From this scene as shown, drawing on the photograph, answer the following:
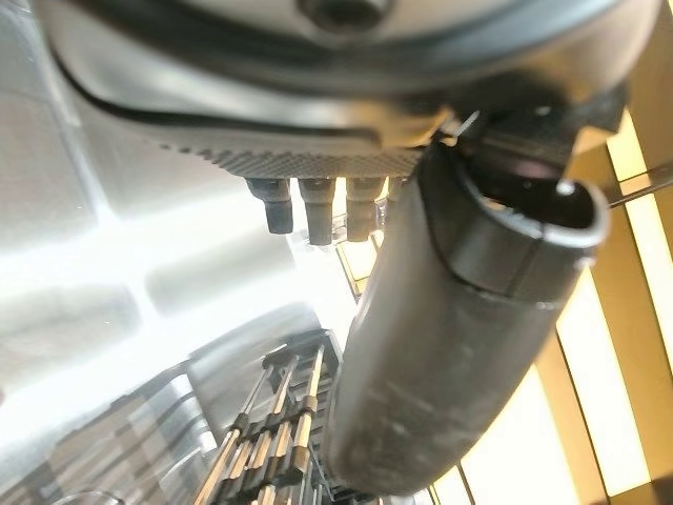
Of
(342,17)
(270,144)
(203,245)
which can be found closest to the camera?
(342,17)

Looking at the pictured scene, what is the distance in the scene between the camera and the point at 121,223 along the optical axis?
0.41 meters

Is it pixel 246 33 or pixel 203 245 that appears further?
pixel 203 245

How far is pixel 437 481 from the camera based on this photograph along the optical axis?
7.8cm

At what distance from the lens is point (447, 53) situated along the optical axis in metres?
0.04

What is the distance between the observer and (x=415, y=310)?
0.06m

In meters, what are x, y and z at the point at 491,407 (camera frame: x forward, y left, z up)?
(0.062, -0.028, -0.028)

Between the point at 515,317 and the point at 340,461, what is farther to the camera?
the point at 340,461

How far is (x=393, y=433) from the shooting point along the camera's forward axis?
2.75 inches

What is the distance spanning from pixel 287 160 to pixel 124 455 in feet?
1.15

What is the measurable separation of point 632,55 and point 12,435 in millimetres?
367

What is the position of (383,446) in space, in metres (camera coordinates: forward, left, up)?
(0.073, -0.007, -0.041)

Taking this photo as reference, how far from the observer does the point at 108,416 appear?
0.30 metres

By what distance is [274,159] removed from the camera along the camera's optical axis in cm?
7.6

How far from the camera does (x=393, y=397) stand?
6.6 cm

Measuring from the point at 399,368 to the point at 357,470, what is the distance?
3.6 cm

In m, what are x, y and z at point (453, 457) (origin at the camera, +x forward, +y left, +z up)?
(0.070, -0.023, -0.042)

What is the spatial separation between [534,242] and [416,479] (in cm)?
6.2

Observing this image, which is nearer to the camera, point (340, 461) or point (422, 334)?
point (422, 334)

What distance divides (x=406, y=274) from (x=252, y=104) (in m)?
0.04

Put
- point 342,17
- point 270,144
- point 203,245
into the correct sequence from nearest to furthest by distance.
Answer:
point 342,17 < point 270,144 < point 203,245

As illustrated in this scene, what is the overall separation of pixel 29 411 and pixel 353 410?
1.013 feet

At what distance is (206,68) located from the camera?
46 millimetres
